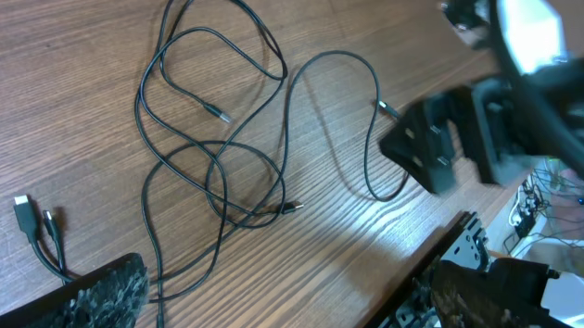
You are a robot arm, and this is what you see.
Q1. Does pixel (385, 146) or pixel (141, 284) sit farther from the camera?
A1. pixel (385, 146)

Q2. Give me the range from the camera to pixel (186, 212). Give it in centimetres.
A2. 31.5cm

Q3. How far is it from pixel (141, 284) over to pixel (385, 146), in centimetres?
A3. 21.2cm

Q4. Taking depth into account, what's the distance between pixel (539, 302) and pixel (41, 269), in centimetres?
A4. 47.7cm

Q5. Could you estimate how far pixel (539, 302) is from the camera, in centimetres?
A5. 30.5cm

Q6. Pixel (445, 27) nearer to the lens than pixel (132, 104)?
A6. no

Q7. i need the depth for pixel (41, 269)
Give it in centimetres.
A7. 25.6cm

